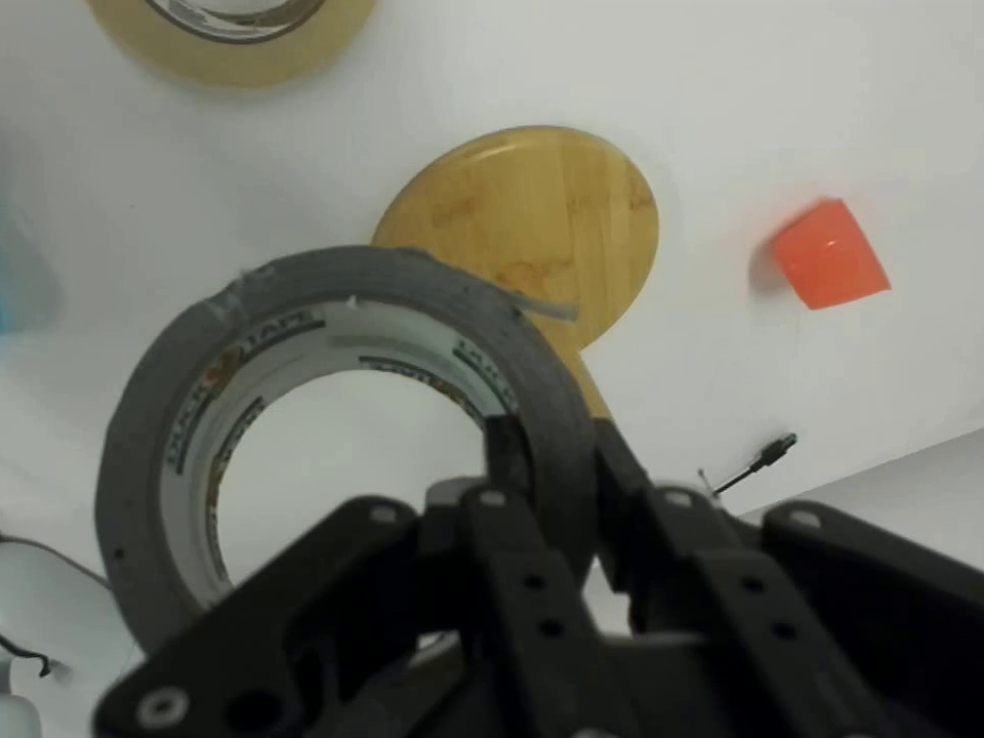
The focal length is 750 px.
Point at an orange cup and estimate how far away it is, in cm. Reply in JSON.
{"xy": [826, 257], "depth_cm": 42.2}
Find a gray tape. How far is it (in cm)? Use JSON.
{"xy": [339, 309], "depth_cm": 16.4}
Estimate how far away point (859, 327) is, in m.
0.531
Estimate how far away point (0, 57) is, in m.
0.300
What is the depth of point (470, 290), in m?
0.164
